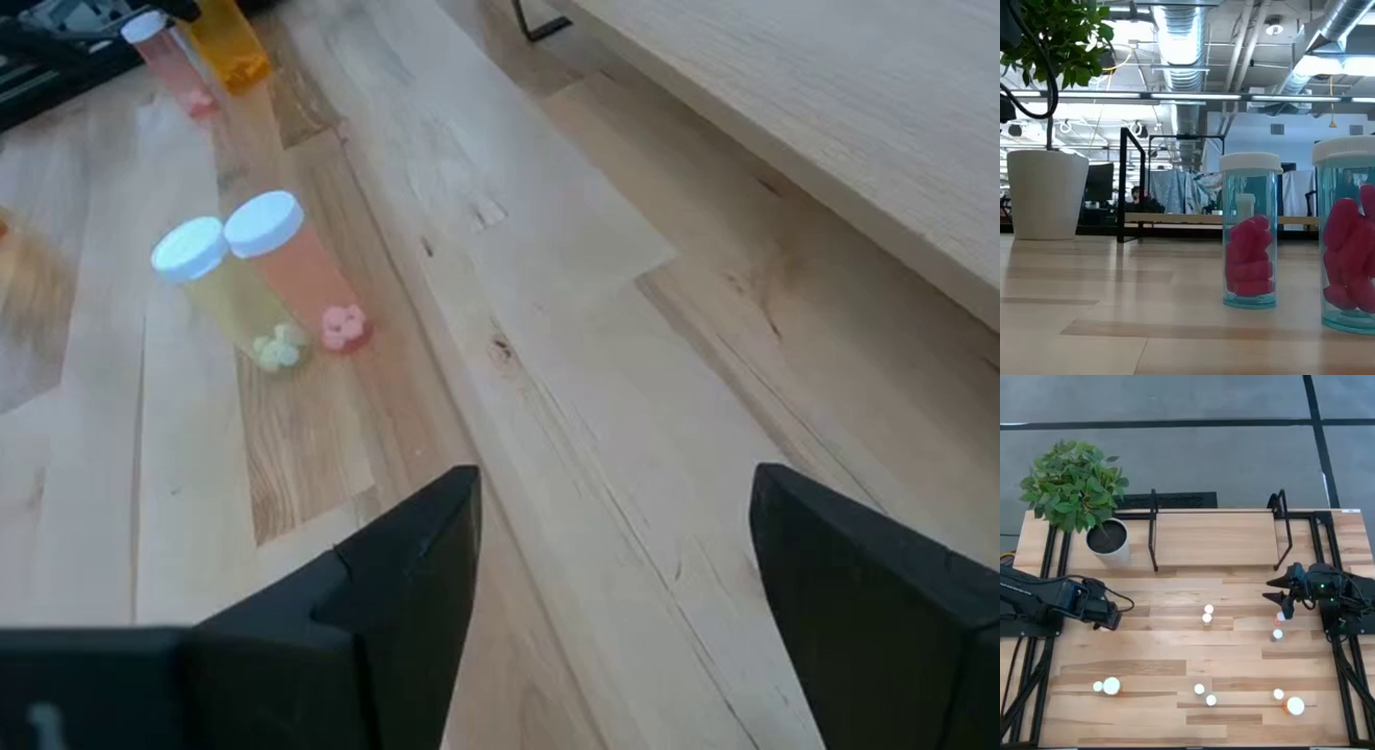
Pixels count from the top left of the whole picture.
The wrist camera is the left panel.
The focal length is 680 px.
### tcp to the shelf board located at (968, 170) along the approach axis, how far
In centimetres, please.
8.5

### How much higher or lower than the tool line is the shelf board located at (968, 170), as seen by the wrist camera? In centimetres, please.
4.5 up

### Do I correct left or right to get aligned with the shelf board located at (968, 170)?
right

